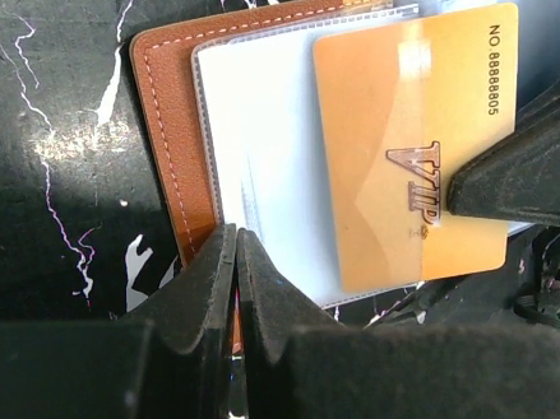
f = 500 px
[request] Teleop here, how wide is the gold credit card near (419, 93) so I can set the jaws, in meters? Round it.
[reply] approx. 0.05 meters
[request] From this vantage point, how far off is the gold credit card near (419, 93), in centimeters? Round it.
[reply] approx. 14 centimeters
